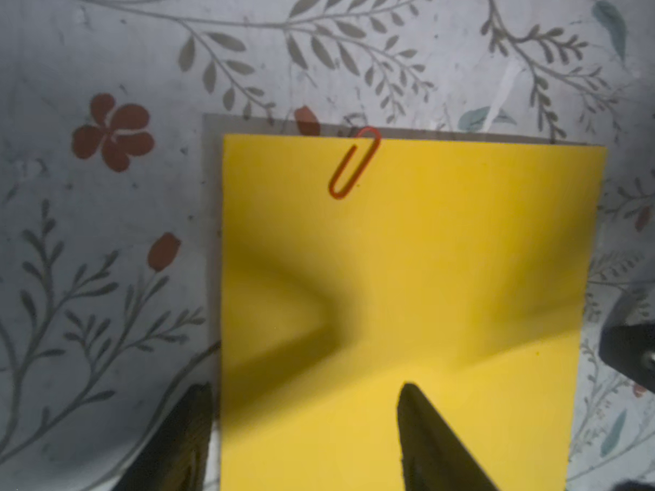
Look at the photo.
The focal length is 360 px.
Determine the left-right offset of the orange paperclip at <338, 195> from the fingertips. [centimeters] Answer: Right: 1.1 cm.
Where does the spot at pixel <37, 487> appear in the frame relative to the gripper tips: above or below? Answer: Below.
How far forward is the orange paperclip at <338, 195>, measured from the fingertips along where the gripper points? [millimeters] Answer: Around 32 mm.
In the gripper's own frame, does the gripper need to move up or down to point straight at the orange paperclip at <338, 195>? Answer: Up.
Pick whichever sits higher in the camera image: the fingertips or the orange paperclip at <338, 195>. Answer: The orange paperclip at <338, 195>.
